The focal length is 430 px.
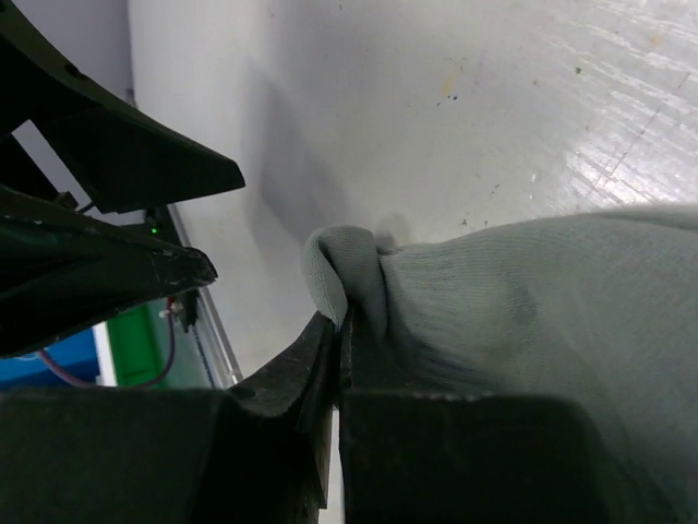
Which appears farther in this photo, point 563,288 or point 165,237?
point 165,237

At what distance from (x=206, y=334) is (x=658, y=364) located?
0.389 meters

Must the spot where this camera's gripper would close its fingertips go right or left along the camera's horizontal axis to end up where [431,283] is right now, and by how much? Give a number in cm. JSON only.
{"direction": "right", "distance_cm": 2.5}

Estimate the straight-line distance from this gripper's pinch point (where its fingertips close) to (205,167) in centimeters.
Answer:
10.0

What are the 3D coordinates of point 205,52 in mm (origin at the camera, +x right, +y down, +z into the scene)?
(-98, -133, 274)

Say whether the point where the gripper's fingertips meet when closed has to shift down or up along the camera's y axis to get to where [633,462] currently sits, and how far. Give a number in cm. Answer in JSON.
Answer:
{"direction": "down", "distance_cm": 1.9}

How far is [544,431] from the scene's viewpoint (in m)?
0.032

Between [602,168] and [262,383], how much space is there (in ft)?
0.243

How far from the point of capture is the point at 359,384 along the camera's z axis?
0.079m

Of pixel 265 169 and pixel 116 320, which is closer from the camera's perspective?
pixel 265 169

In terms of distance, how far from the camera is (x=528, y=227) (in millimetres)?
89

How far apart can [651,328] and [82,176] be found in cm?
22.4

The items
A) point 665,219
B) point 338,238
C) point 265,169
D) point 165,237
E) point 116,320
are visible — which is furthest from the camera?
point 116,320

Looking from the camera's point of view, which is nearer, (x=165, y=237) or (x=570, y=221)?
(x=570, y=221)

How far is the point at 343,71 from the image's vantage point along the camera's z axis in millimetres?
145

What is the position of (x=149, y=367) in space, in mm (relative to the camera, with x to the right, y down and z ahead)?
(-359, 186, 735)

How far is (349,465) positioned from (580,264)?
2.63 inches

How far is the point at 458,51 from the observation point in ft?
0.334

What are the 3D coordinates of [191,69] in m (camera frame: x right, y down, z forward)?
(-0.121, -0.139, 0.310)

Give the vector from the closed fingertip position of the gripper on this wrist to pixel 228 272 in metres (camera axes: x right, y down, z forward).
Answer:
(-0.089, -0.009, 0.163)

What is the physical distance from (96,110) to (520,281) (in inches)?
7.08

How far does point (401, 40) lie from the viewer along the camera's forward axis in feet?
0.386

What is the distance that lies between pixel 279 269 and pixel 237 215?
2.69 inches

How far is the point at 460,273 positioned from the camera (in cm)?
10.6

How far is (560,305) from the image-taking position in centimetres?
8.6

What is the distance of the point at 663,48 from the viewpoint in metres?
0.067

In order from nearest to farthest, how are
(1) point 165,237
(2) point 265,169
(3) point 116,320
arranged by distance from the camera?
(2) point 265,169 → (1) point 165,237 → (3) point 116,320
